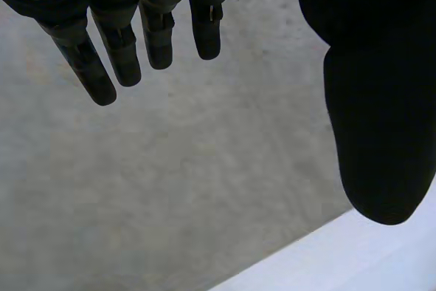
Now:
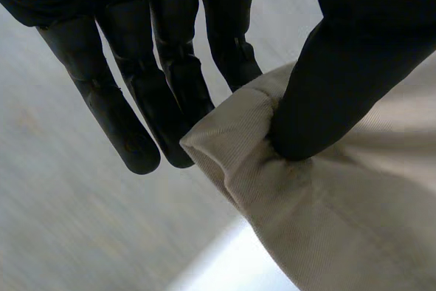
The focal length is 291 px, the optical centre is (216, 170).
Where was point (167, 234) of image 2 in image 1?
[175, 228]
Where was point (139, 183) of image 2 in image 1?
[161, 160]
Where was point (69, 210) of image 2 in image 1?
[78, 165]
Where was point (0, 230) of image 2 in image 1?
[0, 161]
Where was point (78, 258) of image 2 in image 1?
[68, 221]
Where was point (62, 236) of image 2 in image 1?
[60, 190]
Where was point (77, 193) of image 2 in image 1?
[92, 148]
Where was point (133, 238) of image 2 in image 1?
[135, 219]
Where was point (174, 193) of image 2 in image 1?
[197, 184]
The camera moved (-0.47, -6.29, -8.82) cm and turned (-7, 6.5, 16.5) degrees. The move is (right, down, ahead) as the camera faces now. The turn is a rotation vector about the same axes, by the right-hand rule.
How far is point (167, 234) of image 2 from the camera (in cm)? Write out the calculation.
Match in image 1: (175, 228)
Lens distortion: small
With the camera's turn undone = (175, 228) rotated by (7, -6.5, -16.5) degrees = (155, 207)
Disparity in y = 207 - 234 = -27 px
Pixels from centre = 207 - 170 = 37 px
Depth = (focal length × move down - pixels from centre × move ahead) / disparity = (291 × (-6.29) - 37 × (-8.82)) / (-27) = (-1830.39 - (-326.34)) / (-27) = -1504.05 / (-27) = 55.7 cm
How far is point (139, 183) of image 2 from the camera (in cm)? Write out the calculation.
Match in image 1: (161, 160)
Lens distortion: small
With the camera's turn undone = (161, 160) rotated by (7, -6.5, -16.5) degrees = (120, 145)
Disparity in y = 145 - 183 = -38 px
Pixels from centre = 145 - 170 = -25 px
Depth = (focal length × move down - pixels from centre × move ahead) / disparity = (291 × (-6.29) - (-25) × (-8.82)) / (-38) = (-1830.39 - 220.5) / (-38) = -2050.89 / (-38) = 54.0 cm
